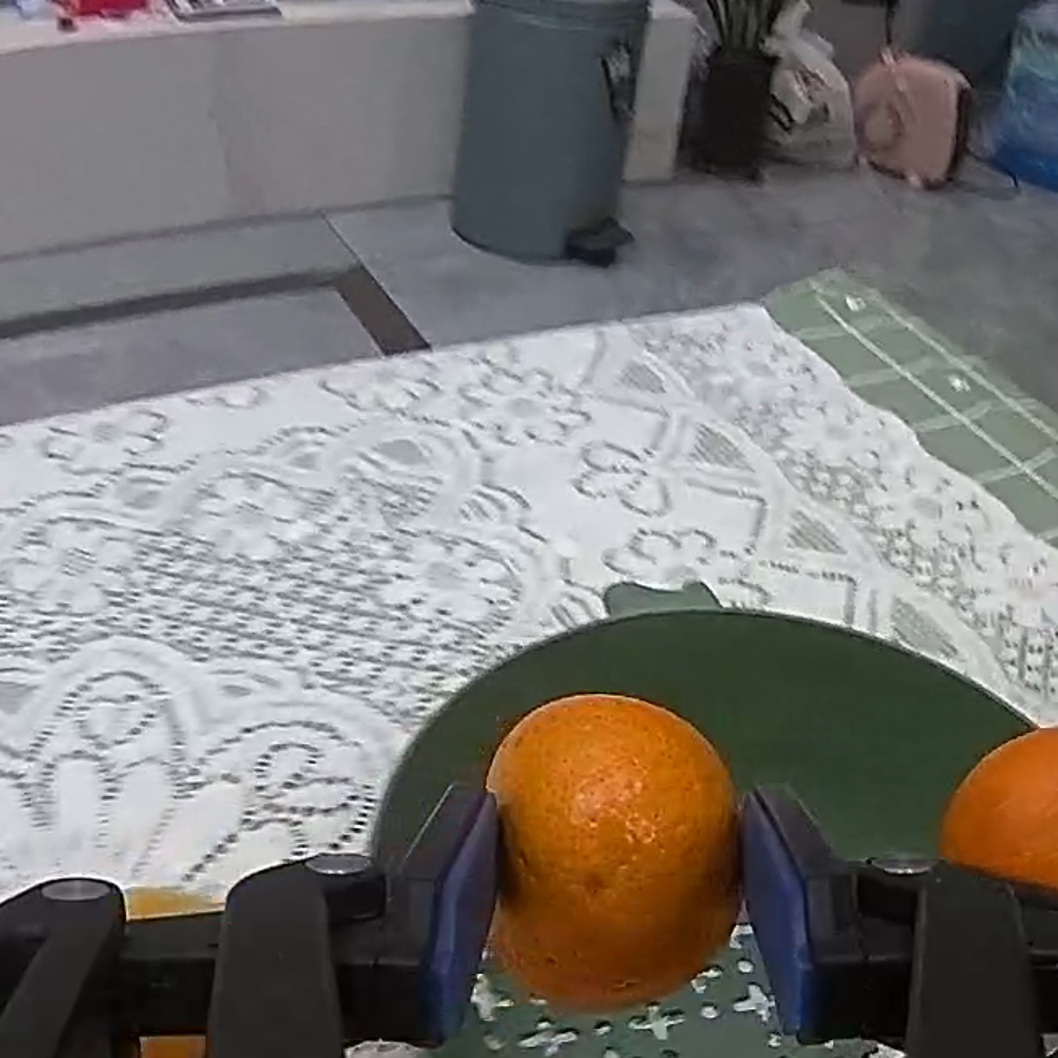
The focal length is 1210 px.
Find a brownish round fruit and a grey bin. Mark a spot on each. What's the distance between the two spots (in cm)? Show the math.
Brownish round fruit: at (622, 874), depth ≈ 14.0 cm
Grey bin: at (558, 41), depth ≈ 152.6 cm
Difference across the image ≈ 70.1 cm
Depth difference = 152.6 - 14.0 = 138.6 cm
Total distance = √(difference across the image² + depth difference²) = √(70.1² + 138.6²) = 155.3 cm
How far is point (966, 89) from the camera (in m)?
2.15
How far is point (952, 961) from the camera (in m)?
0.09
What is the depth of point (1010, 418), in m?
0.65
